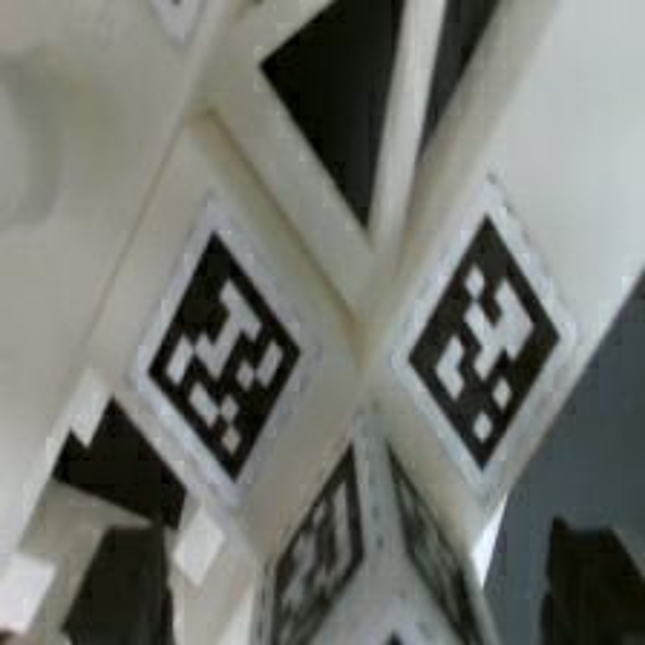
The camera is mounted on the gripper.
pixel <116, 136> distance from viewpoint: 7.5 centimeters
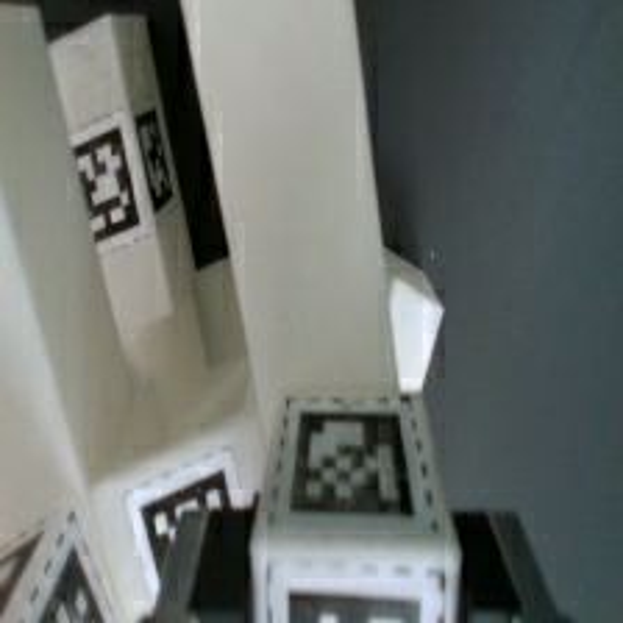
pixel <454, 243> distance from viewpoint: 19.7 centimeters
